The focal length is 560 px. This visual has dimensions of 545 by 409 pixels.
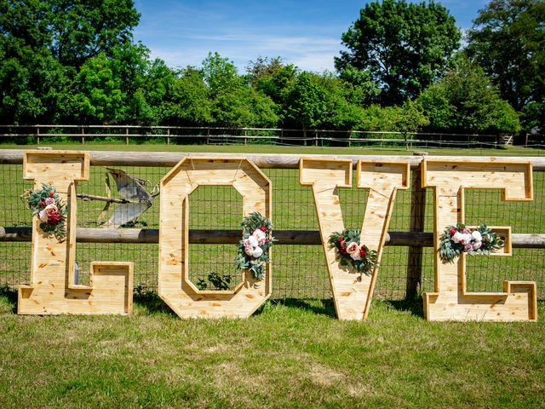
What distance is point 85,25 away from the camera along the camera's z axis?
1780 inches

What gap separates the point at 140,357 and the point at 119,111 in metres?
39.0

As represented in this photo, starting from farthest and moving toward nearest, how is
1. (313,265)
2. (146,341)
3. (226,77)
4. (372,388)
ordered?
(226,77) > (313,265) > (146,341) > (372,388)

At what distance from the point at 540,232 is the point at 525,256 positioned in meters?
2.22

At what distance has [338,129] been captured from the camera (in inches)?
1681

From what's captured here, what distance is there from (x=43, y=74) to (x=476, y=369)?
41.1m

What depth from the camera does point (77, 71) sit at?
1797 inches

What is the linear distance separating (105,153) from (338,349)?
3124 millimetres

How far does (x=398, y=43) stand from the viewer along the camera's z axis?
183ft

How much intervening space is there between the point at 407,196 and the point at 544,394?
10.4 meters

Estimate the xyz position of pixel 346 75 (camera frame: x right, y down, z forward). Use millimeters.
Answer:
(7127, -12482, 53906)

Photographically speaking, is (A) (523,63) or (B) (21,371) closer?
(B) (21,371)

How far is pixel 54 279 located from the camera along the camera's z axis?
5.53 metres

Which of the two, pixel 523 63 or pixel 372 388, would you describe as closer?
pixel 372 388

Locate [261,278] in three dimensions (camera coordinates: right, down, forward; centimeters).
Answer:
(-11, 72, 542)

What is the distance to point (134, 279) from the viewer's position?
22.4 ft

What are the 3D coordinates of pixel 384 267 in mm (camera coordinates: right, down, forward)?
(1570, 890, 7812)

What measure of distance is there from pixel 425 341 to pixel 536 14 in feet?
207

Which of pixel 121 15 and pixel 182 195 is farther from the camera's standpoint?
pixel 121 15

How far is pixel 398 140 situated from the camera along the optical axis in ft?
128

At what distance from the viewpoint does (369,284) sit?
5555mm

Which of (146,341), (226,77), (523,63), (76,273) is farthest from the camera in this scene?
(523,63)

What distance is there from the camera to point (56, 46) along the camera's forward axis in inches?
1788
